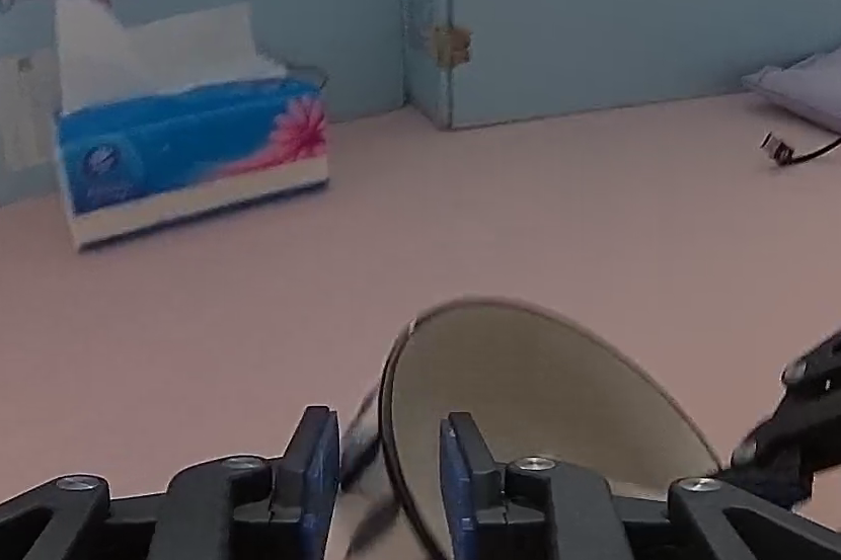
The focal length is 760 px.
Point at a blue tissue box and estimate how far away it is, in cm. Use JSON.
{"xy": [153, 160], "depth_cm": 39.5}
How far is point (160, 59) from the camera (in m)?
0.448
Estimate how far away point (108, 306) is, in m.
0.354
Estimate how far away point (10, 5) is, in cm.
41.2
